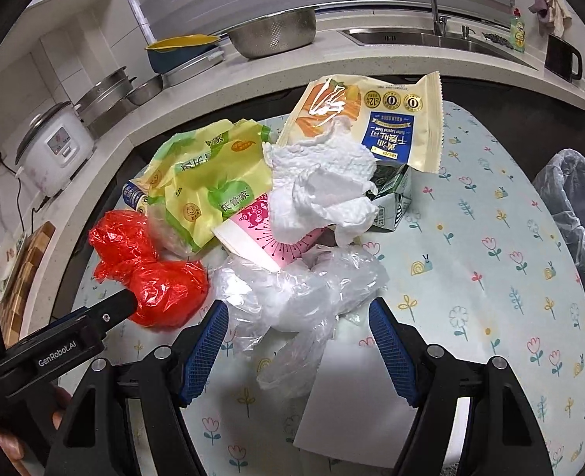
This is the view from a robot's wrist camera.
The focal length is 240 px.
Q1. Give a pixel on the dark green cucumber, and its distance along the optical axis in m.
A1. No dark green cucumber in view, so I can't say.

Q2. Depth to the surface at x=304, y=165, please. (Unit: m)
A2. I'd estimate 0.161 metres.

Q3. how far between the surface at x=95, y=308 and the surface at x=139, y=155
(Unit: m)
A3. It's about 0.533 metres.

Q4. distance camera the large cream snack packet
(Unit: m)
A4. Estimated at 0.167 metres.

